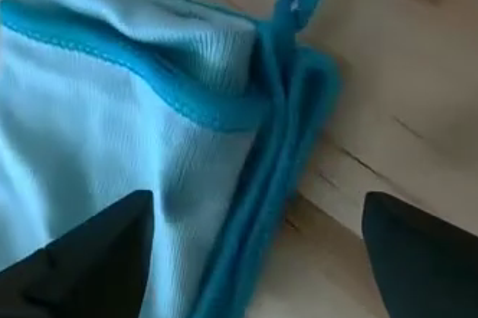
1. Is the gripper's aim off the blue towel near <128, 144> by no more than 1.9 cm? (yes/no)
No.
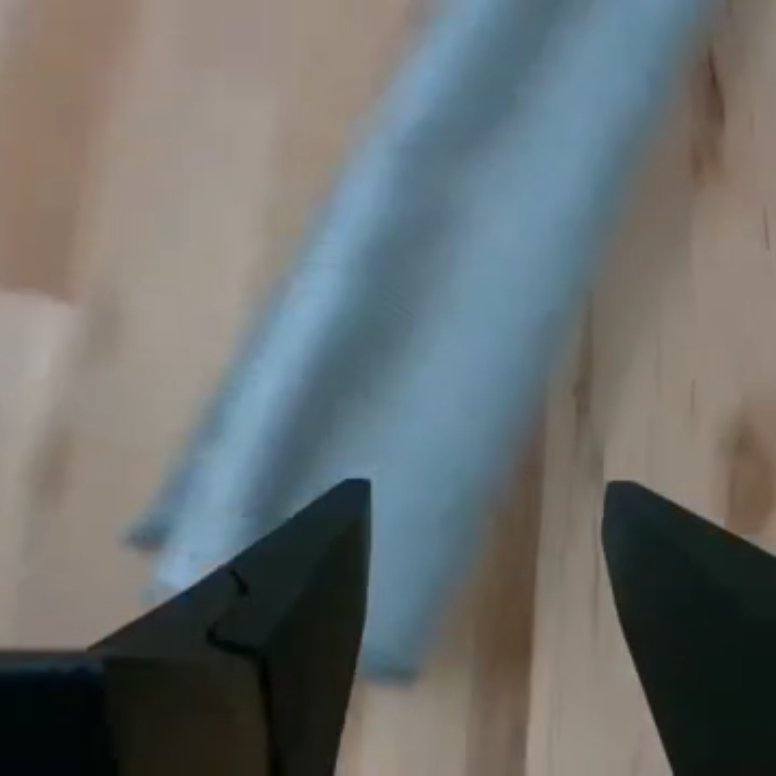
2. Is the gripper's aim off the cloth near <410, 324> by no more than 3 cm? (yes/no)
Yes.
